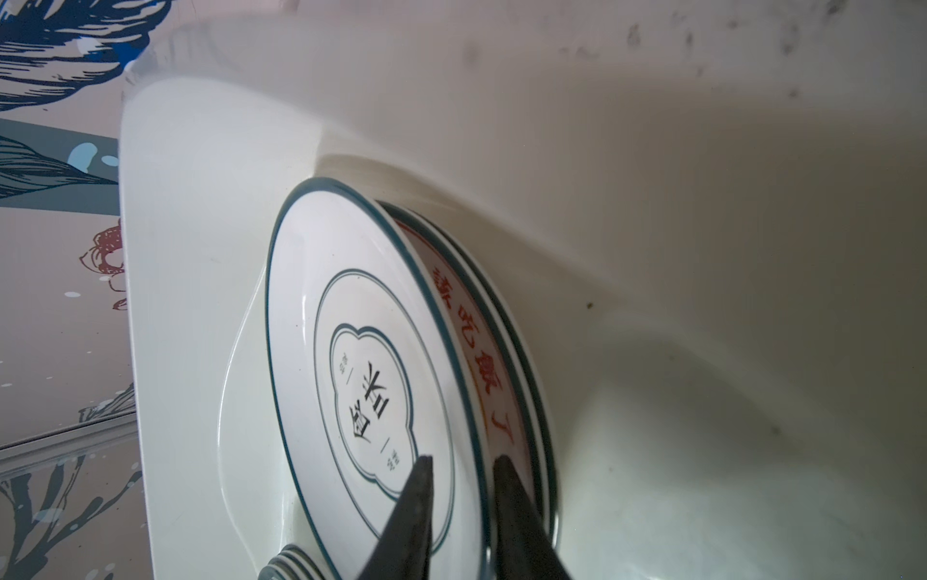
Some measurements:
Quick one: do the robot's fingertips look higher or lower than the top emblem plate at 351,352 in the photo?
lower
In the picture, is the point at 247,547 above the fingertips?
no
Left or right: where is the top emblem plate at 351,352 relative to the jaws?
left
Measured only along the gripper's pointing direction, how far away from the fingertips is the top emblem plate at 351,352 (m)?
0.064
